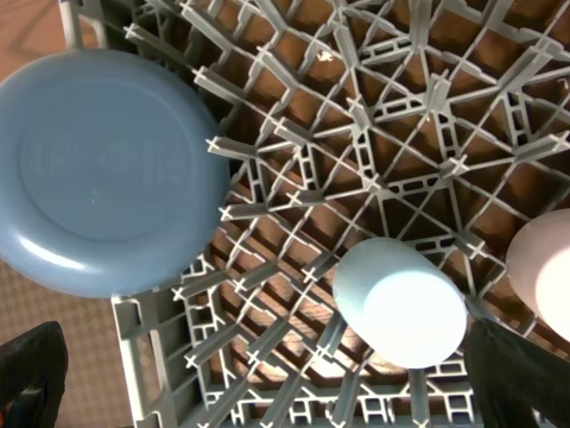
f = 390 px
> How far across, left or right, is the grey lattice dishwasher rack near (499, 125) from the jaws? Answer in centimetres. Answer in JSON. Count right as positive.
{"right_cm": 17.6}
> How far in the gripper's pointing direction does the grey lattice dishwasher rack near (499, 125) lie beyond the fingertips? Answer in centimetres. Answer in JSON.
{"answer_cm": 22.7}
